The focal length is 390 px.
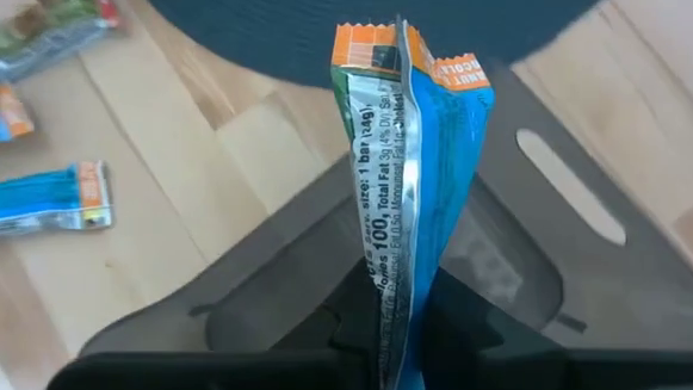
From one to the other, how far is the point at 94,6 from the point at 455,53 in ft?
0.68

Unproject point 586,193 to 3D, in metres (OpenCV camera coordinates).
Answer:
(0.132, -0.001, 0.209)

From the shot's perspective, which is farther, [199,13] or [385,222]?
[199,13]

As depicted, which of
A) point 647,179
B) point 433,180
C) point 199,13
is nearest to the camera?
point 433,180

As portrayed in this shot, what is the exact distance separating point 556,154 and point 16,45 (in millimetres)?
312

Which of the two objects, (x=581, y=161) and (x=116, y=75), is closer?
(x=581, y=161)

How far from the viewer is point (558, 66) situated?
217 mm

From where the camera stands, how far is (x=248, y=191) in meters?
0.22

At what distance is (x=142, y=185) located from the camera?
229mm

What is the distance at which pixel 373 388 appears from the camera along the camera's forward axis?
7.1 centimetres

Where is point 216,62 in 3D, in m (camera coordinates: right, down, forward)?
(-0.077, -0.078, 0.233)

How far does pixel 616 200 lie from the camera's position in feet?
0.68

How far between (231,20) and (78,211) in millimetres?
142

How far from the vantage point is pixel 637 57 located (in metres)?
0.21

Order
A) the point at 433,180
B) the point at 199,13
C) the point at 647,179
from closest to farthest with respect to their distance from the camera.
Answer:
the point at 433,180, the point at 647,179, the point at 199,13

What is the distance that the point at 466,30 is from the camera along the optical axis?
22.1cm

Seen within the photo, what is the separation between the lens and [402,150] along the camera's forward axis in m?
0.08

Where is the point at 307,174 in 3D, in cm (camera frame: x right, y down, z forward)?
(-2.2, -1.1, 22.2)

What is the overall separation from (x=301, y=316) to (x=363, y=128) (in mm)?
156

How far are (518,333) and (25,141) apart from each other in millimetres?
289

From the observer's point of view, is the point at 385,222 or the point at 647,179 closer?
the point at 385,222

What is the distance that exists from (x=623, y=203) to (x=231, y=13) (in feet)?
0.81

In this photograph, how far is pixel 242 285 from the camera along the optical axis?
217 millimetres
